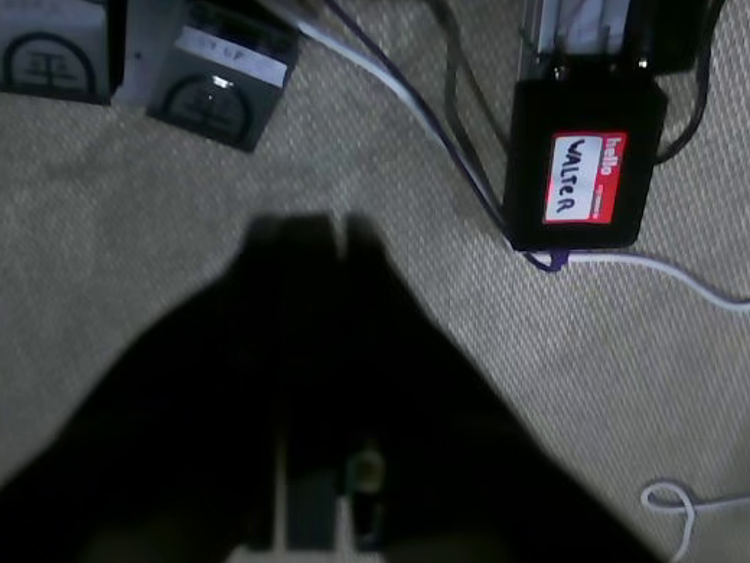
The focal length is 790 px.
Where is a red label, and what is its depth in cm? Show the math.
Pixel: (581, 165)
Endpoints: (577, 222), (591, 132)
Span in pixels = sqrt((591 - 577)^2 + (222 - 132)^2) = 91 px
True span: about 7.3 cm
Distance from the camera = focal length * true span / span in pixels = 790 * 7.3 / 91 = 63.4 cm
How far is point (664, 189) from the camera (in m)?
0.69
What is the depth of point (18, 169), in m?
0.67
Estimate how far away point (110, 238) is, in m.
0.71
